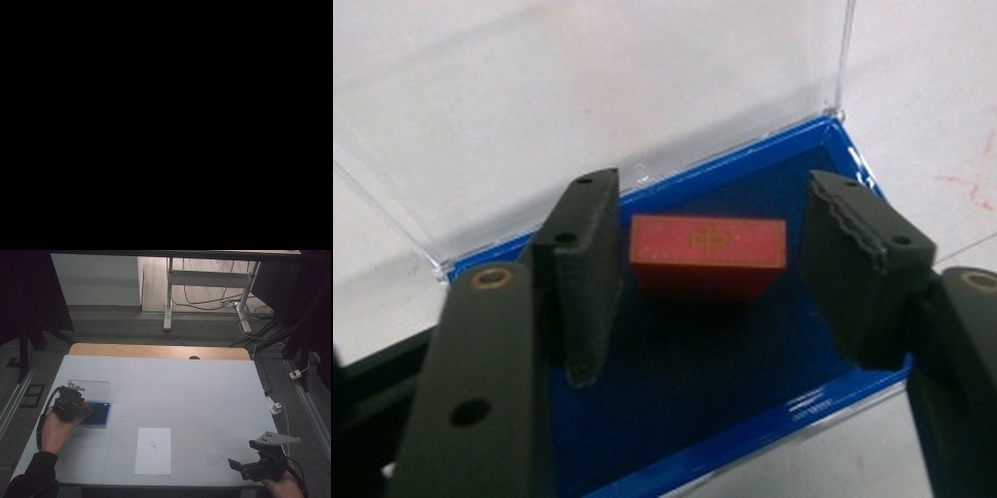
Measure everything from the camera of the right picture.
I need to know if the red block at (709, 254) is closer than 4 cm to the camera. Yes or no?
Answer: no
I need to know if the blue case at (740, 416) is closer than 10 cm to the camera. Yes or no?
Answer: no
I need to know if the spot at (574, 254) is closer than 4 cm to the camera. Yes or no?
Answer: no
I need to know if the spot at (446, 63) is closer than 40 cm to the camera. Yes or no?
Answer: yes
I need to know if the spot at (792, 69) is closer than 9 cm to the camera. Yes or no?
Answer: no
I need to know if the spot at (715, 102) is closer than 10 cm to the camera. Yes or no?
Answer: no
